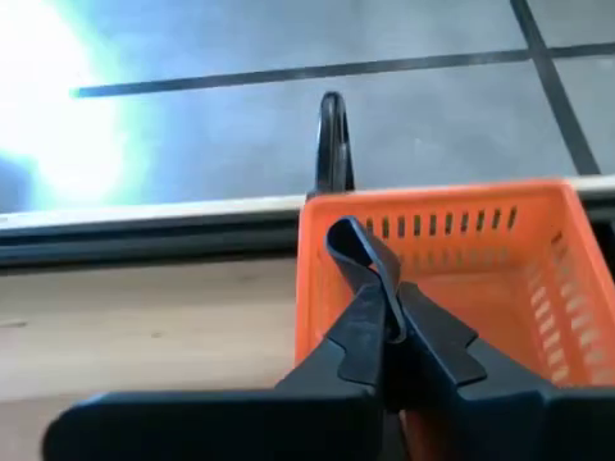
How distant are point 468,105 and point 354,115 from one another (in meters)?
0.41

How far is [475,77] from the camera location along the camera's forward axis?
1.52 m

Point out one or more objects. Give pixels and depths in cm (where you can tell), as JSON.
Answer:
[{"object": "small black band", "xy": [352, 250]}, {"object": "orange basket", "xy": [514, 307], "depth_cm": 19.0}]

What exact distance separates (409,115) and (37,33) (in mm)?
1907

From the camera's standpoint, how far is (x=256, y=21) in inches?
77.21

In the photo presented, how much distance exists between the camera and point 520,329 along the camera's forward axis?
183mm

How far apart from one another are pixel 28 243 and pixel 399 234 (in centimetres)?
20.9

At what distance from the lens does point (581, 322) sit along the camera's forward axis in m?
0.15

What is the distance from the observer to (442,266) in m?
0.20

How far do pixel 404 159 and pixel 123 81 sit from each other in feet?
4.16

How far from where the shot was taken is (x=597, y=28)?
1567 millimetres

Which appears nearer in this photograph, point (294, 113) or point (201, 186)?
point (201, 186)

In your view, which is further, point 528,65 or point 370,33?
point 370,33

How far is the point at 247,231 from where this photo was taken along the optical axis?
9.05 inches

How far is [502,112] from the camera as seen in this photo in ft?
4.61

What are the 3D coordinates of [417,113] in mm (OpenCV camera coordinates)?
(398, -425, 1471)

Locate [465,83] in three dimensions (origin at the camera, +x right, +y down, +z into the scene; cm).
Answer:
(59.9, -55.6, 151.2)

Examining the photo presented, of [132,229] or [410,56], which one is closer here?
[132,229]
